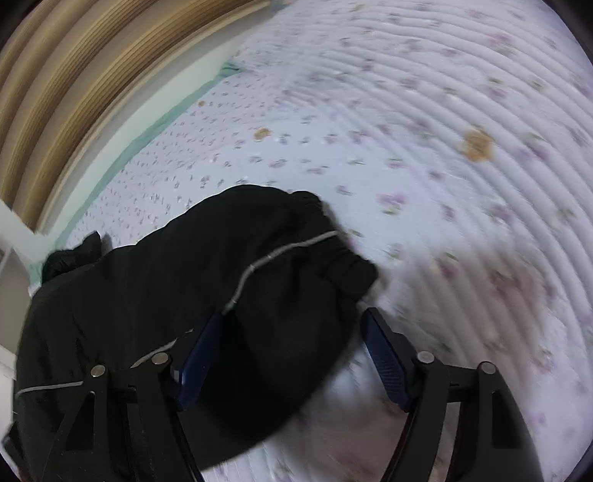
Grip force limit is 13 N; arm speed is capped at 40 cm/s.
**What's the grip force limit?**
13 N

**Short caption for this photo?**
Gripper over a black garment on a bed

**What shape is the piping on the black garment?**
It is a thin, curving line.

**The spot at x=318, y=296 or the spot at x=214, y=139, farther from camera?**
The spot at x=214, y=139, it's more distant.

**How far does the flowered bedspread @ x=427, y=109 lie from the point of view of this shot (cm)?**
I'd say 12.8 cm.

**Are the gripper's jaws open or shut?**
Open

